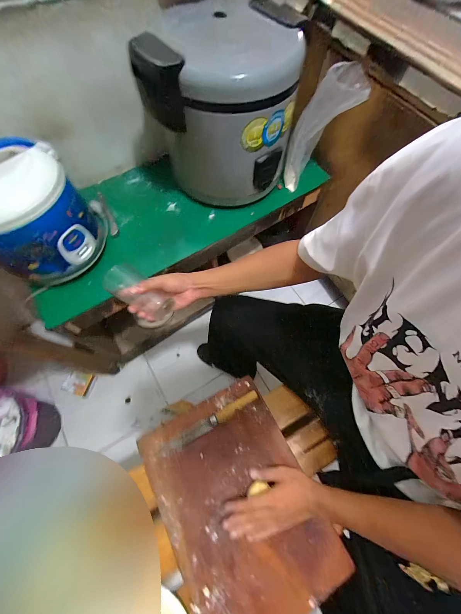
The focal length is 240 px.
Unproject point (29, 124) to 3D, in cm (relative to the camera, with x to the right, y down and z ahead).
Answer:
(-47.2, -43.3, 57.2)

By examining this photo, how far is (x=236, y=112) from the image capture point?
503 millimetres

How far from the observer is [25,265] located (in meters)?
0.559

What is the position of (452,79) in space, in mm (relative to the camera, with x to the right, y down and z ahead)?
(505, -518, 507)

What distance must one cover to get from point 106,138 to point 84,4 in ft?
0.875

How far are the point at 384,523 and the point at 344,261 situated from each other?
1.262 ft

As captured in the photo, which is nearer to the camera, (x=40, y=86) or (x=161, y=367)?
(x=40, y=86)

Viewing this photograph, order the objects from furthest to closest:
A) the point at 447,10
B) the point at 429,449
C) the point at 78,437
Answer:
the point at 78,437 > the point at 447,10 > the point at 429,449

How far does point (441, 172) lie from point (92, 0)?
2.267 feet

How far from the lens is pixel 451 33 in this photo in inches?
18.58

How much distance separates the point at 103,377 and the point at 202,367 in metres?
0.431

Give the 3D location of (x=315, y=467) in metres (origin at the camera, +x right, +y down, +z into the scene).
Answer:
(0.187, 0.346, 0.518)

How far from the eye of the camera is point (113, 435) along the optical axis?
0.976 meters

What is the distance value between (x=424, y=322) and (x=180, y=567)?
0.595 meters

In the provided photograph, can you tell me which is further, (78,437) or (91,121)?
(78,437)

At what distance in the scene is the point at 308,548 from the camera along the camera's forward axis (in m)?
0.468

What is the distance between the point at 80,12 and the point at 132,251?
0.525m

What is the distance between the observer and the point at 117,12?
47.3cm

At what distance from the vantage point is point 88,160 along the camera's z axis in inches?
28.40

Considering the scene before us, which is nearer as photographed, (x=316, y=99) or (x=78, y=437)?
(x=316, y=99)

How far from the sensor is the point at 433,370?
249 millimetres

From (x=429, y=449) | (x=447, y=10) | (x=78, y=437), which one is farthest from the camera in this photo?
(x=78, y=437)

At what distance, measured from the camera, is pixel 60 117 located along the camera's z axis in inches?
22.90
